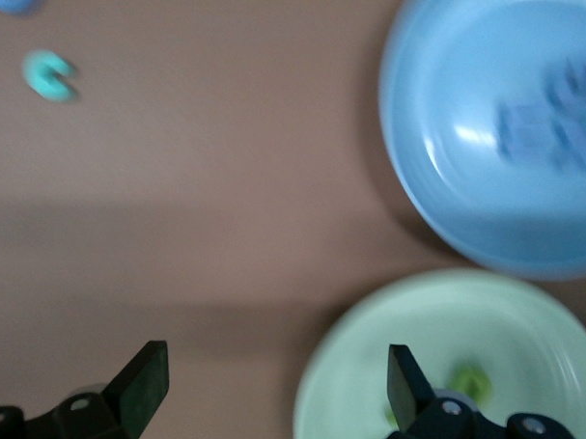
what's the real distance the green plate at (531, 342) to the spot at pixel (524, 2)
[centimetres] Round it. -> 21
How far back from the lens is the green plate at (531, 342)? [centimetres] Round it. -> 24
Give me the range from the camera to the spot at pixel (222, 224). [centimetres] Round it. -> 24
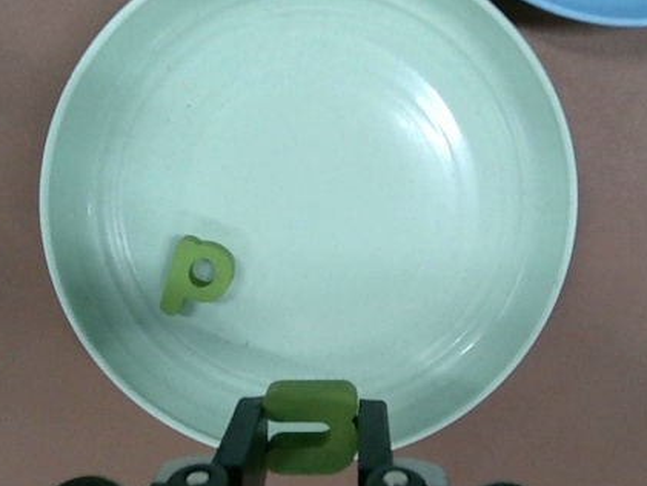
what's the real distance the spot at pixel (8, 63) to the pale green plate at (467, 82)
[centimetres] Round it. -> 18
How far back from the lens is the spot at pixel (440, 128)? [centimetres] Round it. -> 24
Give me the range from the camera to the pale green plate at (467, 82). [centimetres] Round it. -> 23
